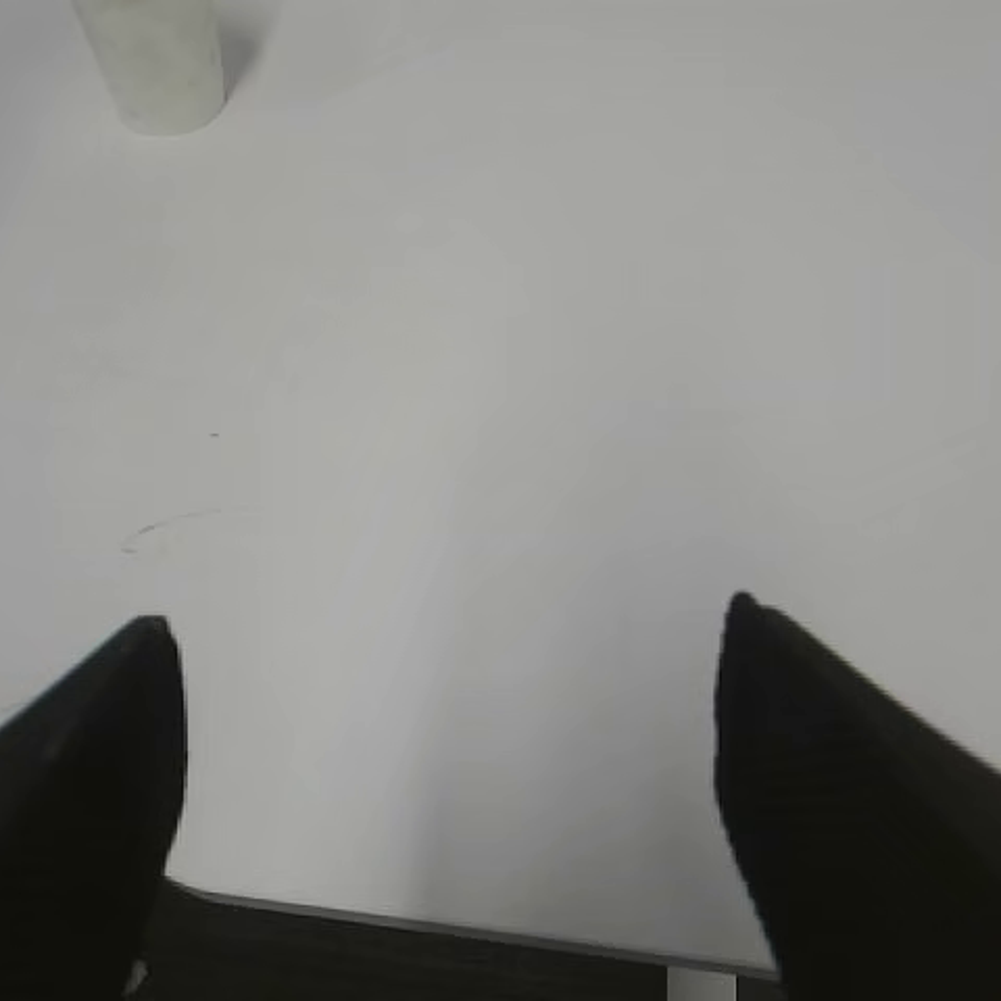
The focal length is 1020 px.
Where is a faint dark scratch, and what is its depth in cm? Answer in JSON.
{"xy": [132, 541], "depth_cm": 37.5}
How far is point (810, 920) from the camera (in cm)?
9.6
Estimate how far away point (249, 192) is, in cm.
48.1
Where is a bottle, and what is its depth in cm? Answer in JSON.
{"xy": [155, 46], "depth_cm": 46.1}
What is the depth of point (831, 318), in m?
0.433
